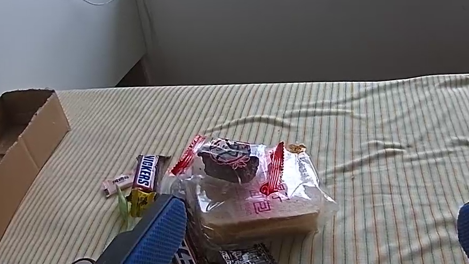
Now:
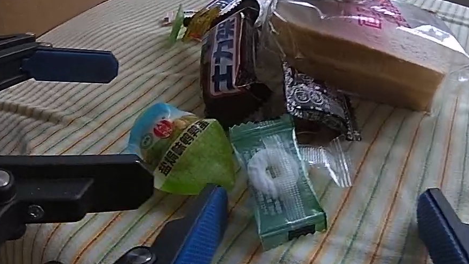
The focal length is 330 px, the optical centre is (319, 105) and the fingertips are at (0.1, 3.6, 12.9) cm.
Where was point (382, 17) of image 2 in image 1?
[269, 198]
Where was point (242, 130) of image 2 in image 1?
out of view
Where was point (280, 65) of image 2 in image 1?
[219, 251]
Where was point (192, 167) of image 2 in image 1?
out of view
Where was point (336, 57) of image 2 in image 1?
[248, 229]
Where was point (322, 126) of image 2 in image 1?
out of view
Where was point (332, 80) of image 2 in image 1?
[251, 239]
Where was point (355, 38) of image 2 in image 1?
[256, 217]
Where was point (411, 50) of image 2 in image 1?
[292, 211]
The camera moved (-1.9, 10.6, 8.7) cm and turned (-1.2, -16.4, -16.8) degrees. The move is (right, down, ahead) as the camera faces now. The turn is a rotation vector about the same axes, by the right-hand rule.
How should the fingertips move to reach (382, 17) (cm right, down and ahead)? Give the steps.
Same point in image 1: (269, 198)
Lens distortion: small
Corrected for the turn = (269, 198) rotated by (1.2, 16.4, 16.8) degrees = (339, 185)
Parallax in y = 185 - 17 = 168 px
Pixels from centre = 185 - 105 = 80 px
Depth = (focal length × move down - pixels from centre × move ahead) / parallax = (330 × 10.6 - 80 × 8.7) / 168 = (3498 - 696) / 168 = 2802 / 168 = 16.7 cm
Right of the camera ≈ 3.3 cm
Down from the camera ≈ -4.6 cm
Offset = (right, down, depth) - fingertips = (3.3, -4.6, 16.7) - (0.1, 3.6, 12.9) = (3.2, -8.2, 3.8) cm
Between the fingers? no
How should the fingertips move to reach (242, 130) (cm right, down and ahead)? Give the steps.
Same point in image 1: out of view, so can't triangulate
Estimated depth ≈ 12.0 cm
Right of the camera = (x - centre x) × depth / focal length = (242 - 319) × 12.0 / 330 = -2.8 cm
Down from the camera = (y - centre y) × depth / focal length = (130 - 105) × 12.0 / 330 = 0.9 cm
Offset = (right, down, depth) - fingertips = (-2.8, 0.9, 12.0) - (0.1, 3.6, 12.9) = (-2.9, -2.7, -0.9) cm
Between the fingers? no
